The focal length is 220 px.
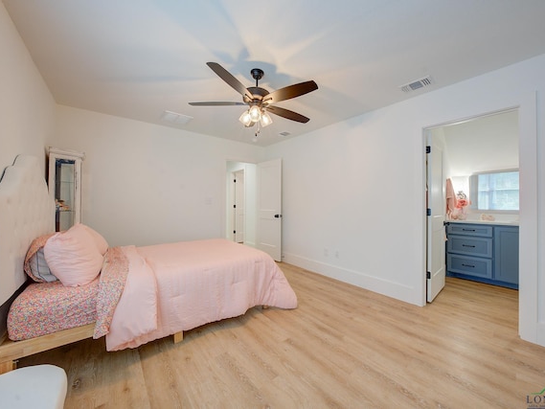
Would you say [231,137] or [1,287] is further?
[231,137]

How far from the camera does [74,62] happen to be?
7.10 ft

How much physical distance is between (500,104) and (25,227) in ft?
13.3

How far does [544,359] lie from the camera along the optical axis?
1.59 meters

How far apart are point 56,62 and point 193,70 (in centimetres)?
122

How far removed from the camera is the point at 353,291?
9.74 ft

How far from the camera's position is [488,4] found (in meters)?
1.35

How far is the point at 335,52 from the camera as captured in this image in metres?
1.84

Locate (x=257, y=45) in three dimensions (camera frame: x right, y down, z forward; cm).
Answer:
(-11, -126, 180)

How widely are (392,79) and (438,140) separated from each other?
123cm

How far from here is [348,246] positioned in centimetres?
331

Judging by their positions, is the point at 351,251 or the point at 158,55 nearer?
the point at 158,55

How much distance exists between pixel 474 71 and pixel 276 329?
310 centimetres

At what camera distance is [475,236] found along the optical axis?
3.25 meters

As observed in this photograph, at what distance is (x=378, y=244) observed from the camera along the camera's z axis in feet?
9.59

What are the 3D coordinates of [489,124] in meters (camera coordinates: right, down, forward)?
(3.34, -1.23, 3.22)

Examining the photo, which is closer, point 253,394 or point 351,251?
point 253,394

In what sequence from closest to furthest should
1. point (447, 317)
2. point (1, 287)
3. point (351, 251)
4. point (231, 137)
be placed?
point (1, 287), point (447, 317), point (351, 251), point (231, 137)

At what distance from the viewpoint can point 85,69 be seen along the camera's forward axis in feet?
7.41

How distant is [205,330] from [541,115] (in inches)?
140

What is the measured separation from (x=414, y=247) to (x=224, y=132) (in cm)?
342

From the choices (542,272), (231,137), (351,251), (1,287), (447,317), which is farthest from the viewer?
(231,137)

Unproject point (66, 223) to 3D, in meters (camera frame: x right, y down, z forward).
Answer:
(-2.52, 0.24, 2.93)
